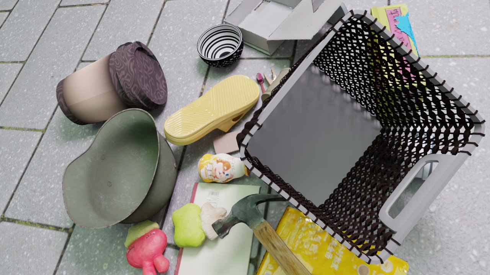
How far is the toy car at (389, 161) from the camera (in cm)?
68.6
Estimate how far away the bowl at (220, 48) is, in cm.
91.1
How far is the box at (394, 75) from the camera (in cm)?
73.7
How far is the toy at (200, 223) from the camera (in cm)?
70.2
